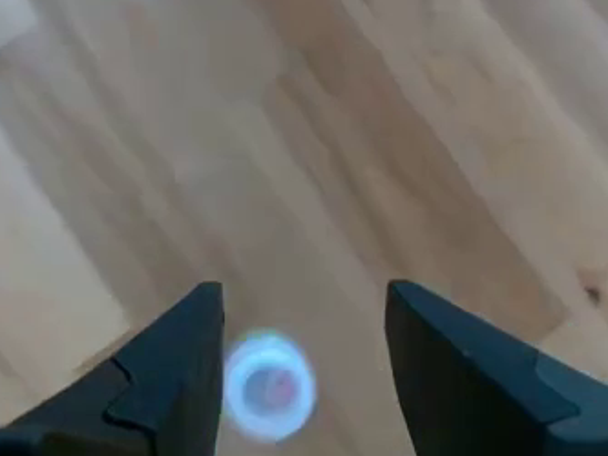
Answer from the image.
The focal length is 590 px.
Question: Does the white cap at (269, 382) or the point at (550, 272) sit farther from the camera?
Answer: point at (550, 272)

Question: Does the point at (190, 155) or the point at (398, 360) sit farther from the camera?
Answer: point at (190, 155)

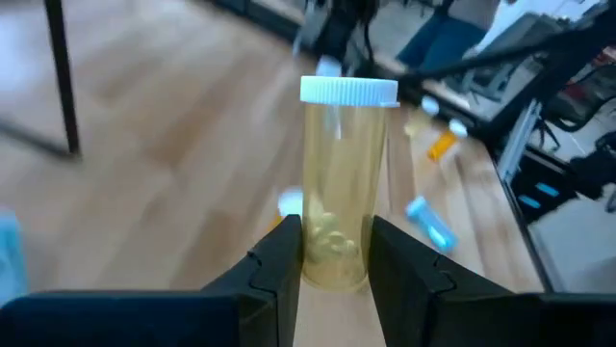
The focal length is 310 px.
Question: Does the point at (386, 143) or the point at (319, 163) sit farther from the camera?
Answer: point at (386, 143)

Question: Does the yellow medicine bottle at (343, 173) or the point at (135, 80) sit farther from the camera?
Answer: point at (135, 80)

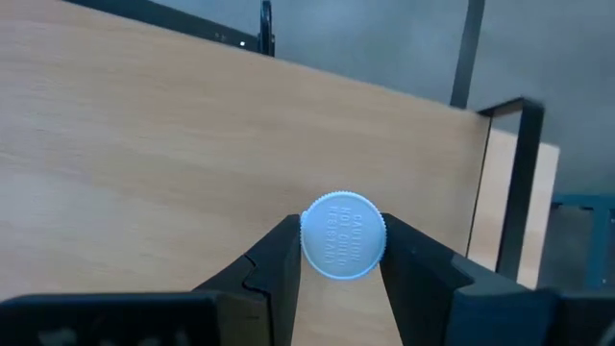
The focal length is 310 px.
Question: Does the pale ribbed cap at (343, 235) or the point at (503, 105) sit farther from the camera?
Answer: point at (503, 105)

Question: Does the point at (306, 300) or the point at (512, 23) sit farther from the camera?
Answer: point at (512, 23)

